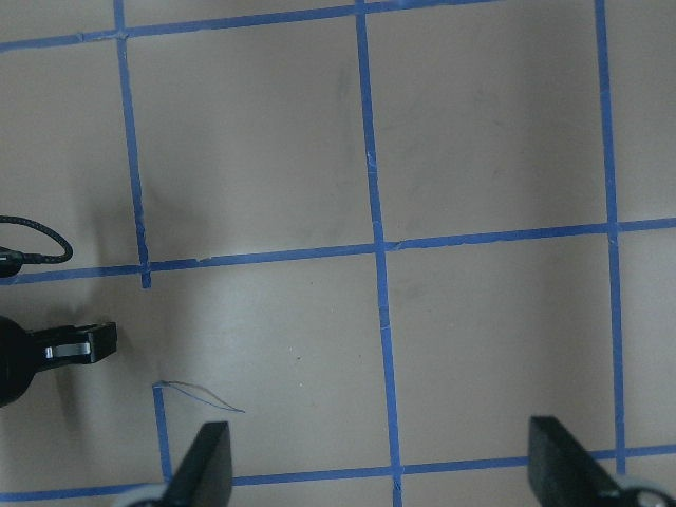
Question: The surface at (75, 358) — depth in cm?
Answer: 43.1

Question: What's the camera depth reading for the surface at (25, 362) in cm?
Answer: 38.4

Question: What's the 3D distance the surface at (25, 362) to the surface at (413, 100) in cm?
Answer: 41.7

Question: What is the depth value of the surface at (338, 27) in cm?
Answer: 49.3

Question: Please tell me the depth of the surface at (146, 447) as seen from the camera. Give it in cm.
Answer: 53.1

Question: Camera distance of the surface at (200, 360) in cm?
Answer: 52.3

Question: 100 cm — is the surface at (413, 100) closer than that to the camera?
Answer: Yes

